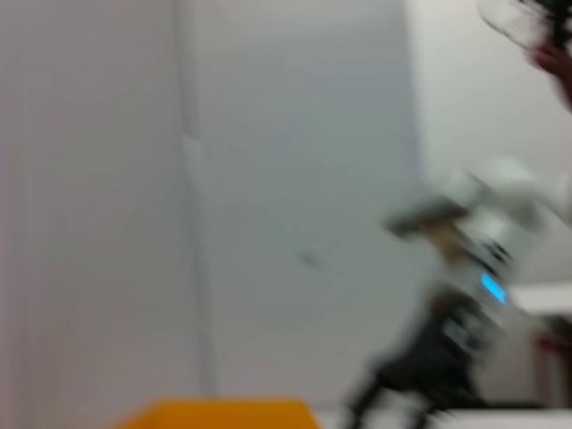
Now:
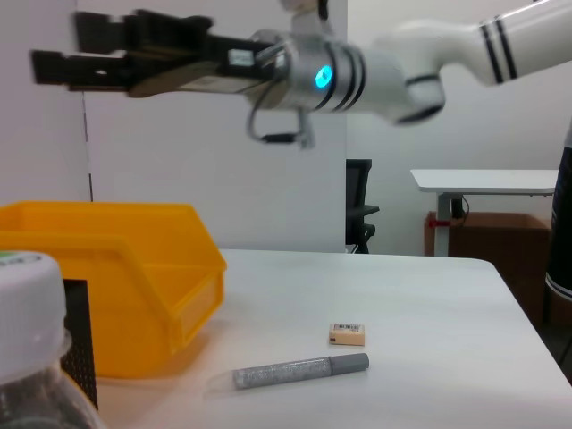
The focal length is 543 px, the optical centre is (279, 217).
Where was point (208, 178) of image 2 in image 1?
[333, 356]
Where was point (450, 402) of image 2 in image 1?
out of view
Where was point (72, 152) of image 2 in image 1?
[216, 342]
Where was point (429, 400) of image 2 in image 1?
out of view
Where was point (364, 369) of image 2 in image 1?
out of view
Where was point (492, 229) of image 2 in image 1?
out of view
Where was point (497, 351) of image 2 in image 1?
out of view
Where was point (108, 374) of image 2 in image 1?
out of view
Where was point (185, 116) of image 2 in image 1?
[308, 302]
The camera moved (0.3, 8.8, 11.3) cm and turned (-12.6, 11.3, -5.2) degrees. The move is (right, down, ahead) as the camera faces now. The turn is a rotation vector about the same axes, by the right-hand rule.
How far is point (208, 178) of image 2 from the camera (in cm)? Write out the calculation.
Match in image 1: (333, 356)
Lens distortion: small
Corrected for the turn = (333, 356) rotated by (12.6, -11.3, 5.2) degrees = (218, 233)
Disparity in y = 233 - 178 = 55 px
Pixels from centre = 233 - 217 = 16 px
Depth = (focal length * move down - pixels from centre * move ahead) / disparity = (543 * 8.8 - 16 * 11.3) / 55 = (4778.4 - 180.8) / 55 = 4597.6 / 55 = 83.6 cm
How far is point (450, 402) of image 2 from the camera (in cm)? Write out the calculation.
Match in image 1: out of view, so can't triangulate
Estimated depth ~ 39.5 cm
